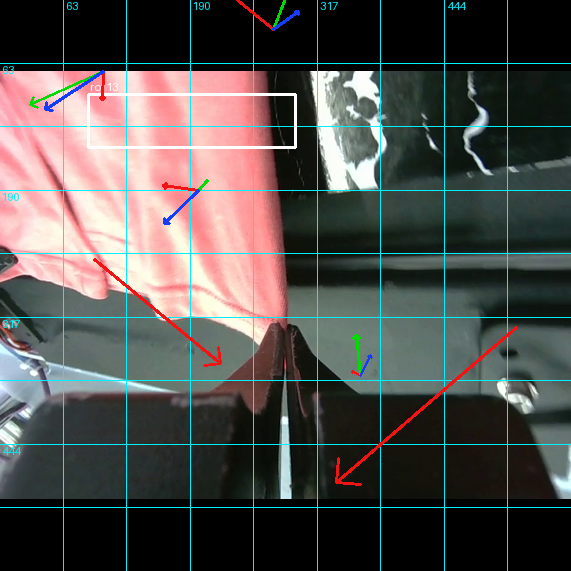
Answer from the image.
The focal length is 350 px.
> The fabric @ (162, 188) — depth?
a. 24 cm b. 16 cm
b
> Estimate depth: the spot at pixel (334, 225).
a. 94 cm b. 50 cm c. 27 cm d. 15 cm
d
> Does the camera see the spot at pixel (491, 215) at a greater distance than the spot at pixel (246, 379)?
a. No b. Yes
b
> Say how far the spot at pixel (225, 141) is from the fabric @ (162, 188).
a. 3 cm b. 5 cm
b
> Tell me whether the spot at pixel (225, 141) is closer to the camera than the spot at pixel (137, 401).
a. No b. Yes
a
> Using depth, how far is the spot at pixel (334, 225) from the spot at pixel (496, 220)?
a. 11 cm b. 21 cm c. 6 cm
c
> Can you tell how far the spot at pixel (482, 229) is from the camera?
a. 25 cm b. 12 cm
b
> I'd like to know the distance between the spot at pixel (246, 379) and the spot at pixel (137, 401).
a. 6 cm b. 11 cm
a
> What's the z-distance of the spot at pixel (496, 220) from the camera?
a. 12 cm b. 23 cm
a
